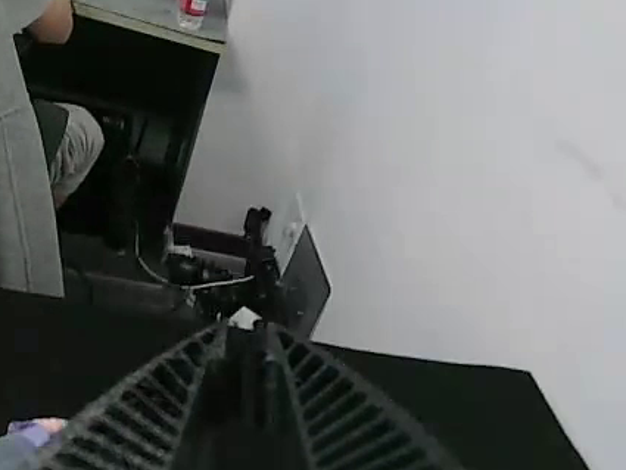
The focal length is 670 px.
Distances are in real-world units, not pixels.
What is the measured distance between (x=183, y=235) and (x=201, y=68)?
45.2 centimetres

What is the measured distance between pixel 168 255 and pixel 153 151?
1.072 ft

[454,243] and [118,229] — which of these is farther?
[118,229]

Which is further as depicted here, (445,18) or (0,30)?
(445,18)

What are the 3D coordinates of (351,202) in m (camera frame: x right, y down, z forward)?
(0.074, -0.063, 1.296)

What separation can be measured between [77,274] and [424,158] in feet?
2.917

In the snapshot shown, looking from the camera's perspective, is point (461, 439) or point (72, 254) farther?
point (72, 254)

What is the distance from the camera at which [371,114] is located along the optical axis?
1.269 m

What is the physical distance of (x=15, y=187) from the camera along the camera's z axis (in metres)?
0.701

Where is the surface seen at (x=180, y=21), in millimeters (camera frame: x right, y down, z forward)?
(-318, -513, 1589)

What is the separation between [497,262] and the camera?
864 millimetres

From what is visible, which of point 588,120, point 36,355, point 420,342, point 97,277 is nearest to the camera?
point 36,355

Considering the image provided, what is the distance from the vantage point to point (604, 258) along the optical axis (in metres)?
0.703

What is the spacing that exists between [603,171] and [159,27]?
3.648 feet

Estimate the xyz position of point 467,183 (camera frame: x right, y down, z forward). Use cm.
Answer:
(21.8, -7.3, 95.1)

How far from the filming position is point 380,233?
116.8 cm

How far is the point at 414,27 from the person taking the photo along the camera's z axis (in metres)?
1.163

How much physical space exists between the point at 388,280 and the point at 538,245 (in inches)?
13.94

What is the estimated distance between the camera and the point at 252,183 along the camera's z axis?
1868mm

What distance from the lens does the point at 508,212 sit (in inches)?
33.75

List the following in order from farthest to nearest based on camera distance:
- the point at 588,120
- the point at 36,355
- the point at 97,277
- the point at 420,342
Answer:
the point at 97,277 → the point at 420,342 → the point at 588,120 → the point at 36,355

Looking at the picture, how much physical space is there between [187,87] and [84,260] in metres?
0.531

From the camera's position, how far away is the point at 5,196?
2.279ft
